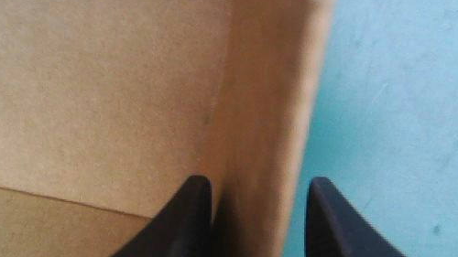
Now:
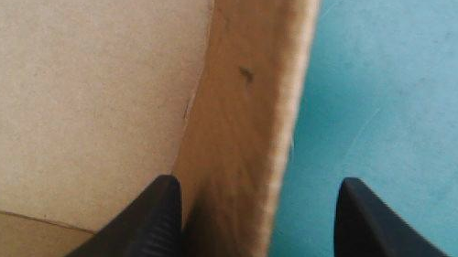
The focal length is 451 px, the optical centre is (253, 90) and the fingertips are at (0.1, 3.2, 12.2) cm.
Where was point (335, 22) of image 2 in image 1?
[346, 5]
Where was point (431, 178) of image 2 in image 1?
[435, 147]
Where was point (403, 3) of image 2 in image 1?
out of view
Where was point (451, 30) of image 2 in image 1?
[448, 8]
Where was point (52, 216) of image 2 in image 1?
[86, 199]
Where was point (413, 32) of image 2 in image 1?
[415, 11]
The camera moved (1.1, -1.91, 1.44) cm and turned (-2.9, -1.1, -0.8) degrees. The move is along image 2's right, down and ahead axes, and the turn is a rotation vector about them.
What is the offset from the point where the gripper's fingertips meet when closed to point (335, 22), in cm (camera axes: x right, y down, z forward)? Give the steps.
Match in image 1: (346, 5)
Lens distortion: small
With the camera's turn undone = (346, 5) rotated by (2.9, 1.1, 0.8) degrees = (357, -18)
Shift in y = -18 - 22 = -40 px
Pixels from centre = -18 - 90 = -108 px
Depth = (focal length * move down - pixels from centre * move ahead) / shift = (451 * (-1.91) - (-108) * 1.44) / (-40) = (-861.41 - (-155.52)) / (-40) = -705.89 / (-40) = 17.6 cm
Right of the camera = (x - centre x) * depth / focal length = (335 - 253) * 17.6 / 451 = 3.2 cm
Down from the camera = (y - centre y) * depth / focal length = (22 - 90) * 17.6 / 451 = -2.7 cm
Offset = (right, down, depth) - fingertips = (3.2, -2.7, 17.6) - (0.1, 3.2, 12.2) = (3.1, -5.9, 5.4) cm
If I closed now, would that point be between the fingertips? no
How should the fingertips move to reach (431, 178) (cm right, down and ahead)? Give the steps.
Match in image 1: (435, 147)
Lens distortion: small
With the camera's turn undone = (435, 147) rotated by (2.9, 1.1, 0.8) degrees = (444, 127)
Shift in y = 127 - 178 = -51 px
Pixels from centre = 127 - 90 = 37 px
Depth = (focal length * move down - pixels from centre * move ahead) / shift = (451 * (-1.91) - 37 * 1.44) / (-51) = (-861.41 - 53.28) / (-51) = -914.69 / (-51) = 17.9 cm
Right of the camera = (x - centre x) * depth / focal length = (431 - 253) * 17.9 / 451 = 7.1 cm
Down from the camera = (y - centre y) * depth / focal length = (178 - 90) * 17.9 / 451 = 3.5 cm
Offset = (right, down, depth) - fingertips = (7.1, 3.5, 17.9) - (0.1, 3.2, 12.2) = (7.0, 0.3, 5.7) cm
If I closed now, would that point be between the fingertips? no
